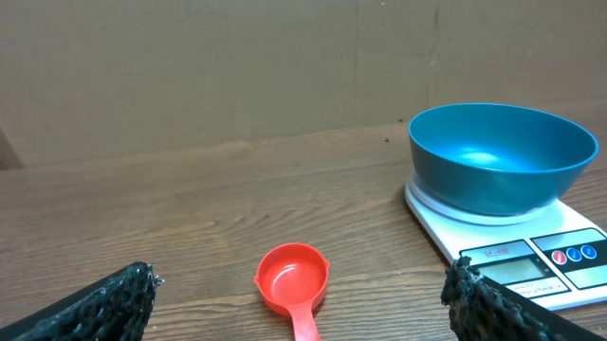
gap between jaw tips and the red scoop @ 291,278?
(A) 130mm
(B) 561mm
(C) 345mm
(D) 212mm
(D)
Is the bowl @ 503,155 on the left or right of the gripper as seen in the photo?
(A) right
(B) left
(A)
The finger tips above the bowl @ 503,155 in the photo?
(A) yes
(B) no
(B)
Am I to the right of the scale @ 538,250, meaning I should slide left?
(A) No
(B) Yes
(A)
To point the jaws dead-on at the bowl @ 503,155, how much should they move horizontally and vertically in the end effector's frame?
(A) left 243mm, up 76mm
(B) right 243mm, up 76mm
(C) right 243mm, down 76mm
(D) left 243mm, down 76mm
(C)
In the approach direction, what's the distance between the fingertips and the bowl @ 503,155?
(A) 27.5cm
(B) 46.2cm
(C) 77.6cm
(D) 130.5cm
(A)
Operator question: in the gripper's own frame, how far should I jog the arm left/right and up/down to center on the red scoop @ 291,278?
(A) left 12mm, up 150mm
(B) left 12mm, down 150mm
(B)
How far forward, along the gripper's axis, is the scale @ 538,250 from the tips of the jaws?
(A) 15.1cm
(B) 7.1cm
(A)
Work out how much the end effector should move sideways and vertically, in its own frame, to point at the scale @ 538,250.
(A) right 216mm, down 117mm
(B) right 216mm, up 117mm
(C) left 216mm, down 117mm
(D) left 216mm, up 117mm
(A)
